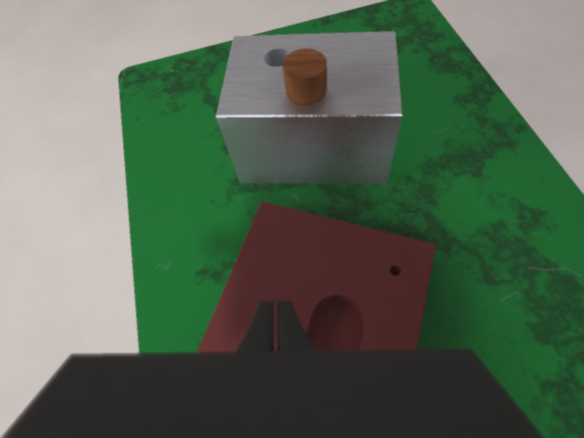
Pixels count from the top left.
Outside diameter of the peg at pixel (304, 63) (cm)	2cm
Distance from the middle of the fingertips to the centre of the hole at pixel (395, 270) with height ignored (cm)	6cm
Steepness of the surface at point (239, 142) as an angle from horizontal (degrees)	90 deg
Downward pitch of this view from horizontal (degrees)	61 deg
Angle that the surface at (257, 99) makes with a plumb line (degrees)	90 deg
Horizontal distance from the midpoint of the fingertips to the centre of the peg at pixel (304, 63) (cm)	11cm
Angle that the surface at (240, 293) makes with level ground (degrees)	0 deg
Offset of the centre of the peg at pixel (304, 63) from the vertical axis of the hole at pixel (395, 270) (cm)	9cm
